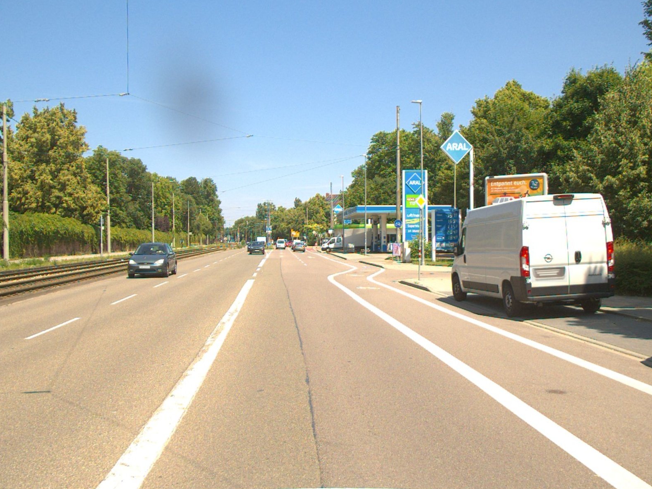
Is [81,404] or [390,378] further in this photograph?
[390,378]

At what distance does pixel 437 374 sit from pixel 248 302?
9124mm

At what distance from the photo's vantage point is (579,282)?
46.1 ft

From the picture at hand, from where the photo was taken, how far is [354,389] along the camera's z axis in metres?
6.84

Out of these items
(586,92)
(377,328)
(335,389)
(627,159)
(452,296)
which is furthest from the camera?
(586,92)

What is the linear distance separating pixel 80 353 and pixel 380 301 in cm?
921

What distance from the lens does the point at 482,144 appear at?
47.0m

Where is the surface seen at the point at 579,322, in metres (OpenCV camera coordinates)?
(4.89, 1.43, 12.93)

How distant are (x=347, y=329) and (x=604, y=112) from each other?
22.7 m

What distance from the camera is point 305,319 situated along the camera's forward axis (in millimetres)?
12905

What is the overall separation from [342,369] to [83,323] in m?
6.84

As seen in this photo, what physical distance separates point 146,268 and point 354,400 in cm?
2411

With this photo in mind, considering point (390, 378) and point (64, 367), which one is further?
point (64, 367)

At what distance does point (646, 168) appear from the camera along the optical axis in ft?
92.9

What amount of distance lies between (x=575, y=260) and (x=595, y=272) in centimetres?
50

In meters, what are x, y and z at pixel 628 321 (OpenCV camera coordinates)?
(5.68, 1.38, 12.63)

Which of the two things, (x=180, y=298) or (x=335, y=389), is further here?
(x=180, y=298)

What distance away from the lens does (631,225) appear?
2791 cm

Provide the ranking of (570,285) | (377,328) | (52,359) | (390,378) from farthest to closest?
(570,285), (377,328), (52,359), (390,378)

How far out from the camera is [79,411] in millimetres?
6047

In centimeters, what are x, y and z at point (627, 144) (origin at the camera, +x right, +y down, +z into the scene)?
(1235, -390, 2756)

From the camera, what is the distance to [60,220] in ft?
197

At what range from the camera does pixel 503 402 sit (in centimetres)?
637
